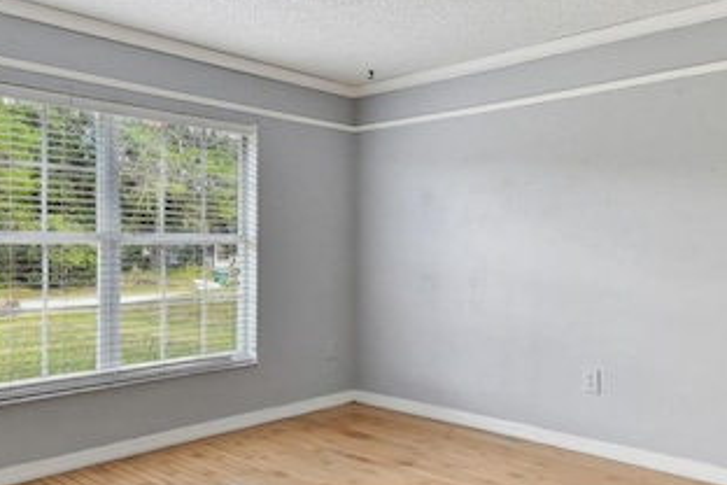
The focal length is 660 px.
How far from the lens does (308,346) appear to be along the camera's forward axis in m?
5.08

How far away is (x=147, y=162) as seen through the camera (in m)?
4.18

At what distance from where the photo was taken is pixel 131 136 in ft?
13.5

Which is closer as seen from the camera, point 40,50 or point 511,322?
point 40,50

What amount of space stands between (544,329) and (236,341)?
211 cm

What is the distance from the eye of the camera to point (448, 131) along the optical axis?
4801mm

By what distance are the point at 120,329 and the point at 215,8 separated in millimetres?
1955

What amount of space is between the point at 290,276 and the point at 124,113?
64.5 inches

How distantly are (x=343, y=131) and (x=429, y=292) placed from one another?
59.0 inches

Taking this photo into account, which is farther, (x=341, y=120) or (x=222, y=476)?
(x=341, y=120)

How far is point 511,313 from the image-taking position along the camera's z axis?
173 inches

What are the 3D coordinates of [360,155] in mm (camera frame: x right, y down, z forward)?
(-19, -713, 5430)

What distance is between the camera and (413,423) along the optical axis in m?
4.74

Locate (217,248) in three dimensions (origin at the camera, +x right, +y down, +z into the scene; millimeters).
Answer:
(-983, 40, 4583)

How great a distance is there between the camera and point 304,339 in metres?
5.05

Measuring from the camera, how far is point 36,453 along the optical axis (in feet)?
12.1

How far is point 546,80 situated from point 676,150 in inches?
39.1

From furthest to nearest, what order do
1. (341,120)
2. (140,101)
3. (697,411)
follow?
(341,120) → (140,101) → (697,411)

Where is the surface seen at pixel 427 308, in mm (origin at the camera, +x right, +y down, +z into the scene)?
(482, 491, 4902)

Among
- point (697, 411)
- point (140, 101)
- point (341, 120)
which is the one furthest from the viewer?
point (341, 120)

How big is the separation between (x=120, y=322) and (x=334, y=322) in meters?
1.73

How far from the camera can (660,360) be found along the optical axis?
144 inches
